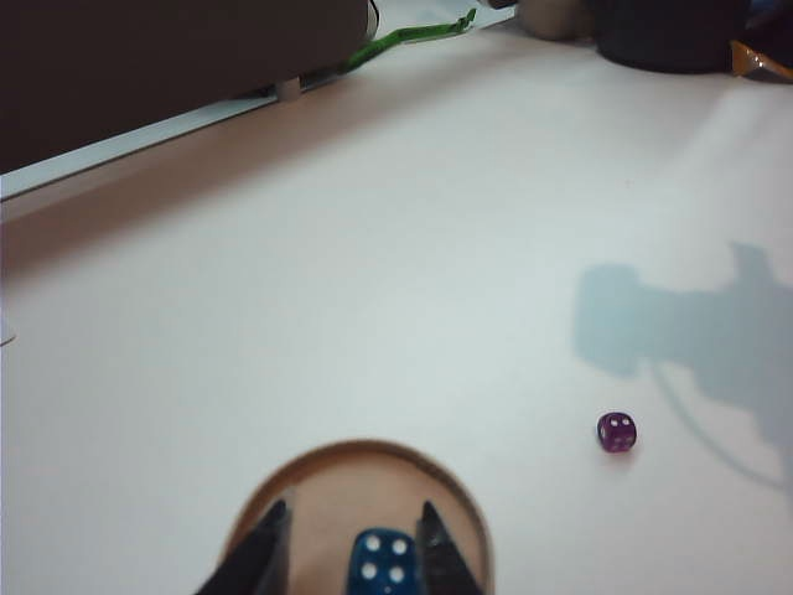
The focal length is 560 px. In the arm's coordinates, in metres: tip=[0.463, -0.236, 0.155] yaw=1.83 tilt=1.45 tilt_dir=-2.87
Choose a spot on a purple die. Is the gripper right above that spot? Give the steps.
Purple die: pixel (615, 427)
Spot straight below the gripper: (358, 548)
Gap right in the picture ≈ 0.085 m
Gap up in the picture ≈ 0.103 m
Picture right, in the arm's axes = (cos(yaw), sin(yaw)) = (cos(1.83), sin(1.83)) = (-0.256, 0.967)
Picture up, in the arm's axes = (-sin(yaw), cos(yaw)) = (-0.967, -0.256)
Move = gap right × picture right + gap up × picture up = 0.085 × (-0.256, 0.967) + 0.103 × (-0.967, -0.256) = (-0.121, 0.056) m
Target = tip + move = (0.463, -0.236) + (-0.121, 0.056) = (0.342, -0.180) m
Length of the move = √((-0.121)² + 0.056²) = 0.133 m
Lined up (within 0.02 m)? 0.133 ≥ 0.02, so no
